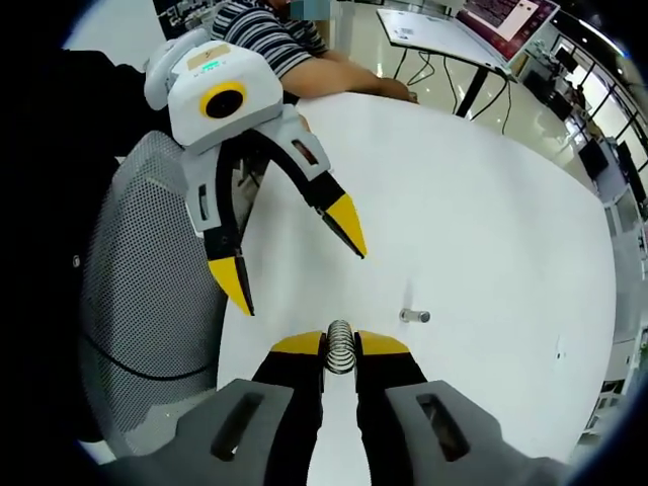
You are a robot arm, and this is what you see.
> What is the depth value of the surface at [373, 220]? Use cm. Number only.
27
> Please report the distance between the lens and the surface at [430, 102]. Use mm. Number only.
1121
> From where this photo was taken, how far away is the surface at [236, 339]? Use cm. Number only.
22
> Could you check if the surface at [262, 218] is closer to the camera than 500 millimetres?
Yes
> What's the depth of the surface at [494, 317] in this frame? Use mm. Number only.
223
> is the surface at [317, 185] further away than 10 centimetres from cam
Yes
